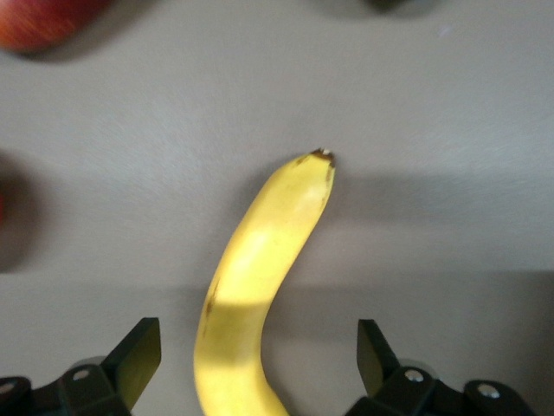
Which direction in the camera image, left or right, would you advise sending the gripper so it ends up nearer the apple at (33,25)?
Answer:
Left
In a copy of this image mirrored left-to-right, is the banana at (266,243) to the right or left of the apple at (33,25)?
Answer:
Left
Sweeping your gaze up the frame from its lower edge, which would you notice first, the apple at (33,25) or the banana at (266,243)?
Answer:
The banana
